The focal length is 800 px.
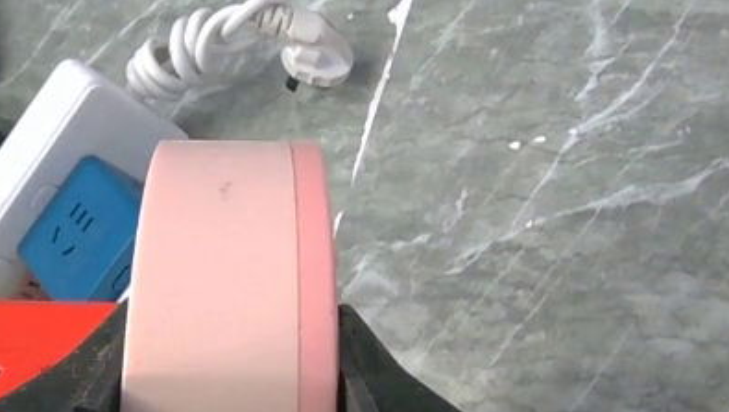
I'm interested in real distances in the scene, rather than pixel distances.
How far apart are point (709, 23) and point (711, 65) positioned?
19mm

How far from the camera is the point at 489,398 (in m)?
0.323

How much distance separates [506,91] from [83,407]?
0.296 m

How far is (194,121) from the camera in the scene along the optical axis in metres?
0.420

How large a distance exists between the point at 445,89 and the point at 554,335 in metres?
0.120

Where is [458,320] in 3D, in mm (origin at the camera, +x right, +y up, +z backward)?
(38, -47, -337)

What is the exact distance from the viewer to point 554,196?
33.8 centimetres

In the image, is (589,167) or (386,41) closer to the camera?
(589,167)

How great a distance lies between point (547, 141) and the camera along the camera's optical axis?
1.136 feet

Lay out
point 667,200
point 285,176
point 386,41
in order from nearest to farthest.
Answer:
point 285,176
point 667,200
point 386,41

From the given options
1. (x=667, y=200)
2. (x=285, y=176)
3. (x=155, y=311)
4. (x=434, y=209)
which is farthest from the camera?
(x=434, y=209)

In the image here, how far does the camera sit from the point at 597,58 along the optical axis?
13.75 inches

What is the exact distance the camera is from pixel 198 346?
0.348ft

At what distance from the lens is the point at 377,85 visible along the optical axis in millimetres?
384

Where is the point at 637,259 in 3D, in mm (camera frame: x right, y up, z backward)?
(103, -21, -319)

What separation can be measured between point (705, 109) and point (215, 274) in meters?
0.267

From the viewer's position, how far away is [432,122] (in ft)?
1.208

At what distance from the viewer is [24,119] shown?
0.355m

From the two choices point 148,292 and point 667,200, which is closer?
point 148,292

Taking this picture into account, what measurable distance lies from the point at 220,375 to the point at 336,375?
0.052 feet

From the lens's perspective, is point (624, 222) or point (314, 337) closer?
point (314, 337)

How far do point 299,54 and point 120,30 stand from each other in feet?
0.506

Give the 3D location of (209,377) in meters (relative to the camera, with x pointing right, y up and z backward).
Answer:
(-0.021, -0.023, -0.104)
